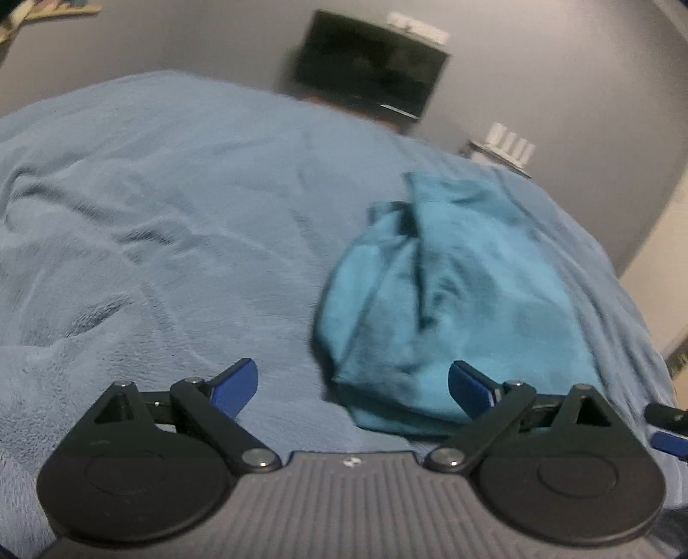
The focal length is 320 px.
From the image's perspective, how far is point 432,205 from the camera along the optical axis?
0.36 m

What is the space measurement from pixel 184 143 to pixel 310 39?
1.53 metres

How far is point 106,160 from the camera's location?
31.7 centimetres

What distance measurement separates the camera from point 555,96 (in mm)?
1460

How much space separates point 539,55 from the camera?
4.366 feet

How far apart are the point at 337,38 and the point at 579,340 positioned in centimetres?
185.3

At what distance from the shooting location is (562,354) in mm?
259

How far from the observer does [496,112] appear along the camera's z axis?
63.91 inches

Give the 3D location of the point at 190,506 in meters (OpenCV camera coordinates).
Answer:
(-0.028, 0.039, 0.043)

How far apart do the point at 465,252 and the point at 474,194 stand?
0.569 feet

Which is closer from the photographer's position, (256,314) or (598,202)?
(256,314)

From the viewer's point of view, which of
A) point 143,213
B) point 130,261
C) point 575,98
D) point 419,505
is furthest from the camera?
point 575,98

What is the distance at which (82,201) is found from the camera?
247mm

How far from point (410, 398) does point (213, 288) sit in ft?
0.60

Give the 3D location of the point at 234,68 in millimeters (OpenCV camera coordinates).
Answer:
(-766, -1494, 1683)

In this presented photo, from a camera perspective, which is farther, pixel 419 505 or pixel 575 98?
pixel 575 98

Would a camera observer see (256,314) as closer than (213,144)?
Yes

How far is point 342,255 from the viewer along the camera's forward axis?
35.7cm

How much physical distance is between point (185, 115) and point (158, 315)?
52.4cm

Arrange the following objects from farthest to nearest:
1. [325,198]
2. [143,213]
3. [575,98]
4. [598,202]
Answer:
[598,202]
[575,98]
[325,198]
[143,213]

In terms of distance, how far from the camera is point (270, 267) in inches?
12.01

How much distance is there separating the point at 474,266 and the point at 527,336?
0.287ft

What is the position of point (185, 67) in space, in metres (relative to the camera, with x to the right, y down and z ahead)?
(-1.175, -1.606, 1.675)
